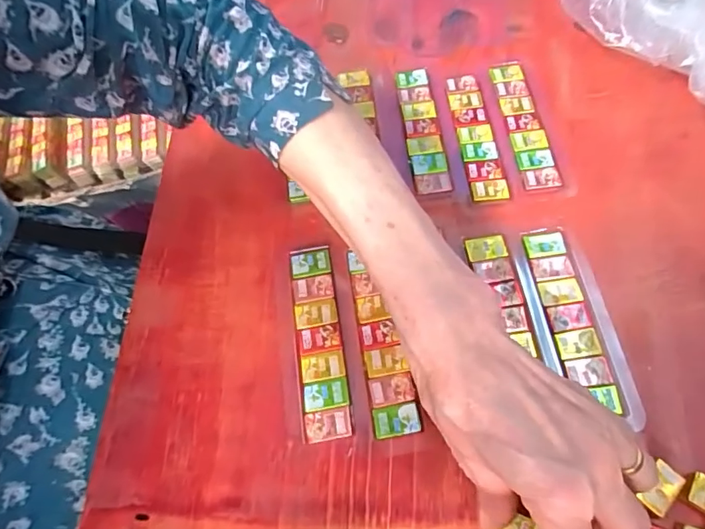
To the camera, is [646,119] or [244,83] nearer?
[244,83]

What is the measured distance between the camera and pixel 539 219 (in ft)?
1.023

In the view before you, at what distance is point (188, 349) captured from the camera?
306 mm

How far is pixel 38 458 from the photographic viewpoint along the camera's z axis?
0.285 m

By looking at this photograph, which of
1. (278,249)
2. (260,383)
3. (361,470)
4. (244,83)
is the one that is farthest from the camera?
(278,249)

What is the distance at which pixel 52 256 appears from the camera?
0.335 metres

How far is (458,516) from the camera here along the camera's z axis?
0.820 feet

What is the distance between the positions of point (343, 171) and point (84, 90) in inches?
5.09

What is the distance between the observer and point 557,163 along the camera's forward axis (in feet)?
1.092

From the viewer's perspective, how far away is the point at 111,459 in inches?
11.10

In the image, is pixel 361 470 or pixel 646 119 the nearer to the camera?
pixel 361 470

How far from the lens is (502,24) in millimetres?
409

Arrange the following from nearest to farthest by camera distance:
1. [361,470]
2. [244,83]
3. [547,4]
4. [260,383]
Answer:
[244,83]
[361,470]
[260,383]
[547,4]

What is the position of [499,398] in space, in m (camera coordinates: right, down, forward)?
(0.061, 0.055, 0.191)

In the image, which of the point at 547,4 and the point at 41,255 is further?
the point at 547,4

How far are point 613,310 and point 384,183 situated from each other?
0.572 ft

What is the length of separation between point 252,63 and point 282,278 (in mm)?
134

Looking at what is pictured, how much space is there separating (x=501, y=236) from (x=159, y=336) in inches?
9.05

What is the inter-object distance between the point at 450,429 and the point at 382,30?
0.351 meters

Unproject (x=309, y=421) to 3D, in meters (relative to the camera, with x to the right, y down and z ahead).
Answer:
(-0.023, 0.088, 0.270)

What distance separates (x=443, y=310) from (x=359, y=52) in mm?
290

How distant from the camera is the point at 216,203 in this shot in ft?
1.160

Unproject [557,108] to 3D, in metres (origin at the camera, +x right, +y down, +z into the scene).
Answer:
(0.163, -0.124, 0.365)
